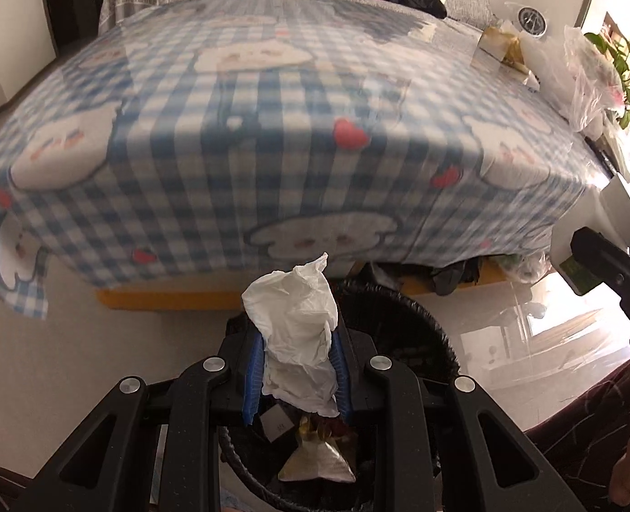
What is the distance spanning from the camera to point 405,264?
0.420 meters

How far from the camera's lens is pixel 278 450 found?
330mm

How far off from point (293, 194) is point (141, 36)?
32.1cm

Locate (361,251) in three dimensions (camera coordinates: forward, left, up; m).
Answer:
(0.257, -0.043, 0.004)

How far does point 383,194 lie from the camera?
18.4 cm

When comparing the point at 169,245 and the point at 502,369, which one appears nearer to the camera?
the point at 169,245

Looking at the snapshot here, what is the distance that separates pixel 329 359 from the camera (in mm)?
97

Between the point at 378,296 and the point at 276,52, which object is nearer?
the point at 276,52

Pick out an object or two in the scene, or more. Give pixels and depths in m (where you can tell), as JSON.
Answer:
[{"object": "black-lined trash bin", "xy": [434, 325], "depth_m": 0.304}, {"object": "crumpled white tissue", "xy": [298, 334], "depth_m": 0.100}, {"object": "bottle", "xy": [615, 215]}]

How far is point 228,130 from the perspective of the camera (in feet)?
0.426

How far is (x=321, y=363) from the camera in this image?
0.320ft

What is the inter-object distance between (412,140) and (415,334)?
0.837 ft

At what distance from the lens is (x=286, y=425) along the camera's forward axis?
35.4cm

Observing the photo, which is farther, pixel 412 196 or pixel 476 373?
pixel 476 373

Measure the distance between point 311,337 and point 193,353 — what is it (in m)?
0.488

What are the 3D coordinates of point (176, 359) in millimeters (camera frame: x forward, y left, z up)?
(480, 272, -210)

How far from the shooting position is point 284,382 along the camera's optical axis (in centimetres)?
10.5

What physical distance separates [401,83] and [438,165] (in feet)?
0.281
